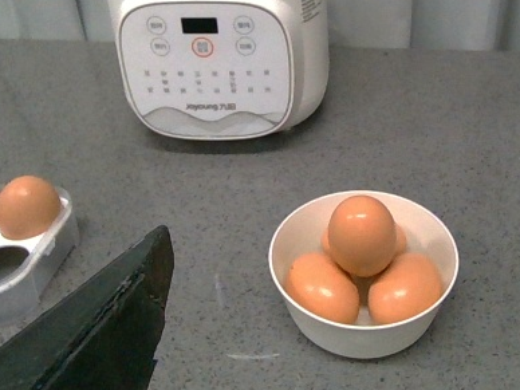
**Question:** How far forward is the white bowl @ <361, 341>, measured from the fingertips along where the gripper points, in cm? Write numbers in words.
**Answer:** twelve centimetres

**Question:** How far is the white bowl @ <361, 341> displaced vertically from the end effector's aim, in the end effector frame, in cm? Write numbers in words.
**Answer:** down nineteen centimetres

